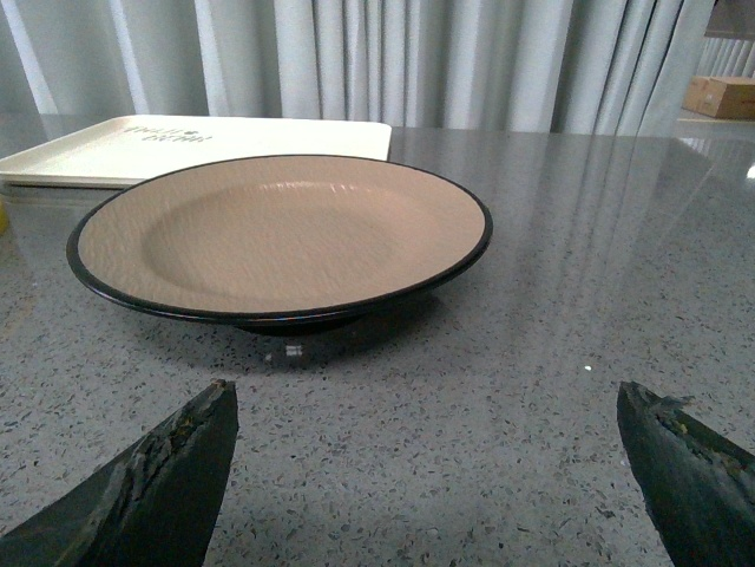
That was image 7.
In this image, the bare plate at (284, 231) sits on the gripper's left.
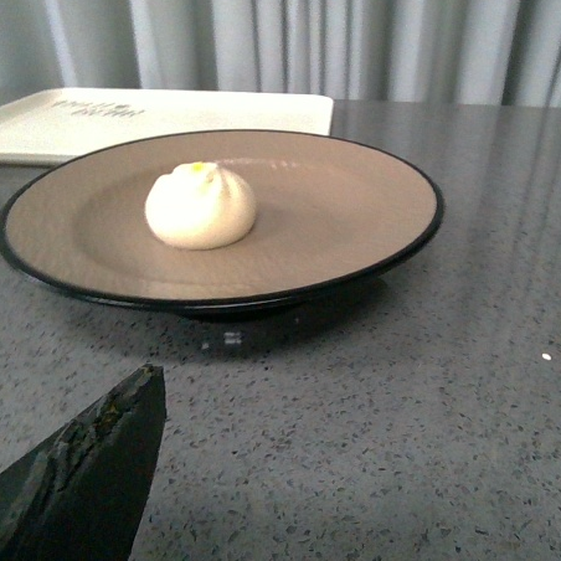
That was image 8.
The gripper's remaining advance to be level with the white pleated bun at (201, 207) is 15.1 cm.
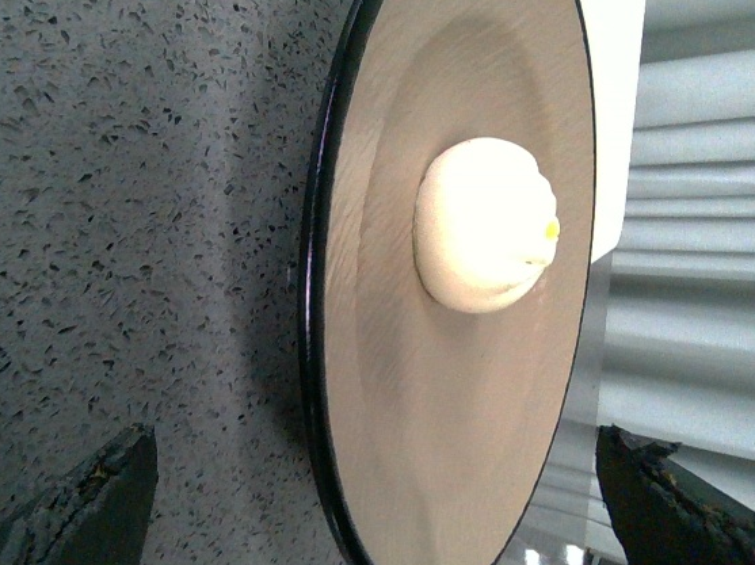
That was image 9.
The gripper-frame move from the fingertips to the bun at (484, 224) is 4.0 cm to the right, 1.4 cm up and 7.8 cm forward.
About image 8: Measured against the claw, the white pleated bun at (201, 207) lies left.
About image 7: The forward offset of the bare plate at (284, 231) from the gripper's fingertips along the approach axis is 21.0 cm.
